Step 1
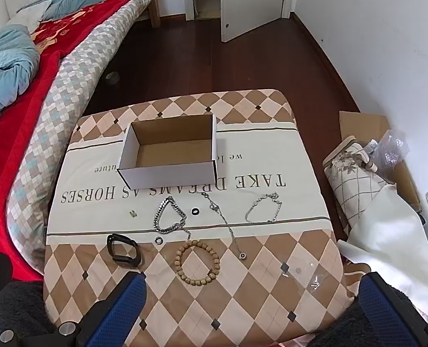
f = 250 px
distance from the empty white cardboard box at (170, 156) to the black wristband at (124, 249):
0.215 meters.
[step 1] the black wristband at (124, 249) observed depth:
0.429 meters.
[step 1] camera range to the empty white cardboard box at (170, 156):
0.537 meters.
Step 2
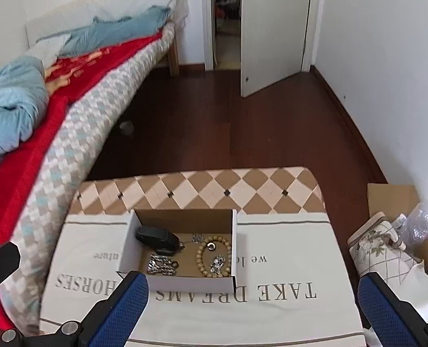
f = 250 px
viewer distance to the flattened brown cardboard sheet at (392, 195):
0.735 meters.
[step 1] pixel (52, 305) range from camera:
0.370 meters.
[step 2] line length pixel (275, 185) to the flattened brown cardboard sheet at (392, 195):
0.533 meters.
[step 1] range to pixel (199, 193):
0.482 meters.
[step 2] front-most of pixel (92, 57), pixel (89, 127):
Pixel (89, 127).
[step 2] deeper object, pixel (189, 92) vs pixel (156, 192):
Pixel (189, 92).
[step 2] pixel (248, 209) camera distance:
0.495 meters.
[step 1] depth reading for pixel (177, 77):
1.476 meters.
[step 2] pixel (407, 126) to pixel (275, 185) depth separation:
0.283 meters.
